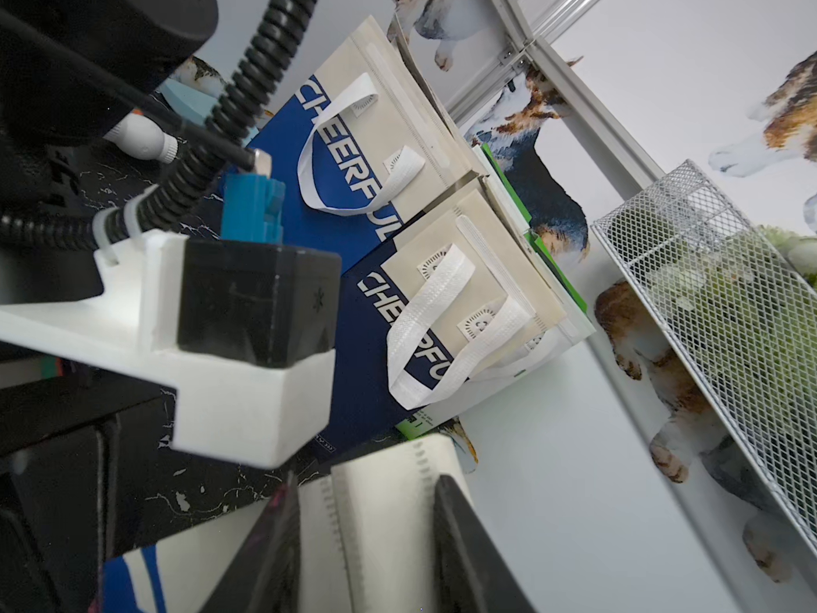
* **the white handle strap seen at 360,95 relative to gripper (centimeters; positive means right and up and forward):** -1, 6, 37
